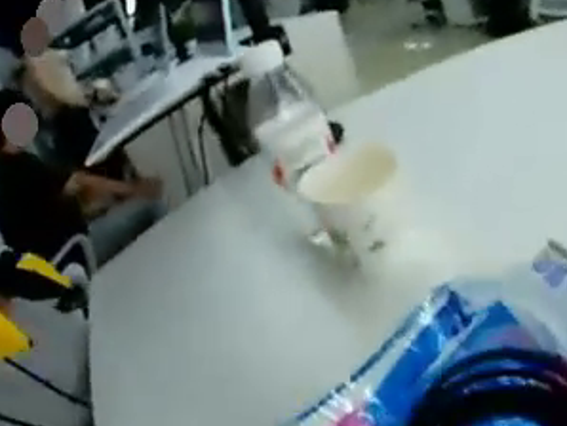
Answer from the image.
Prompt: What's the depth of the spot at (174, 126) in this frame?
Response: 65.3 inches

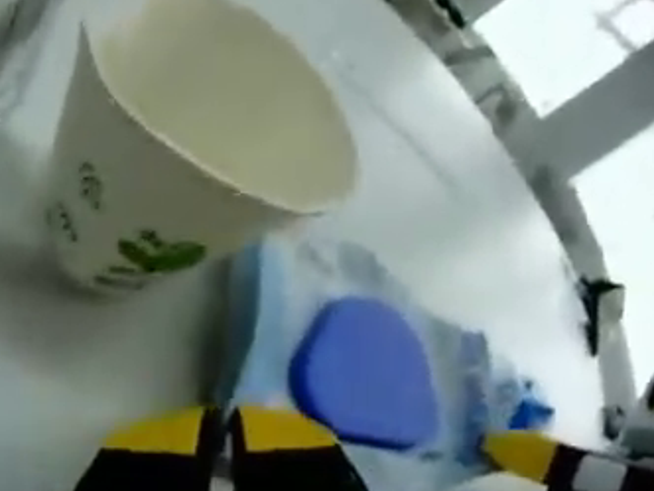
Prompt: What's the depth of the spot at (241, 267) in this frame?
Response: 6.6 inches

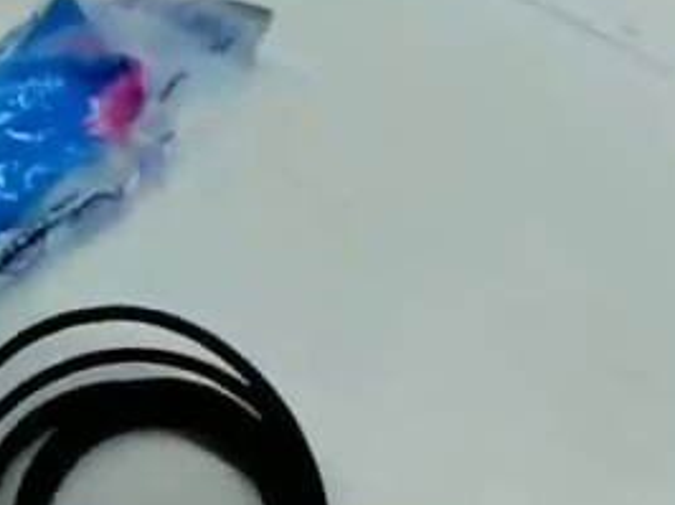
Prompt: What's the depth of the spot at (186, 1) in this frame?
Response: 9.6 inches

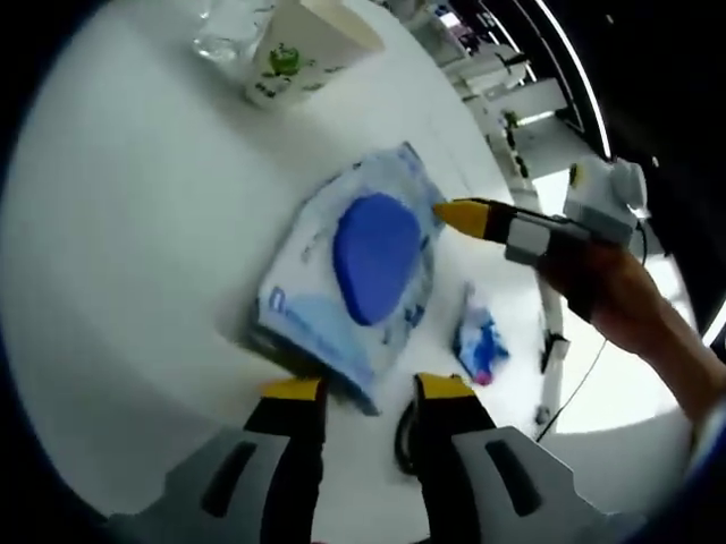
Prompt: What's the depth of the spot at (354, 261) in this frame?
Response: 6.1 inches

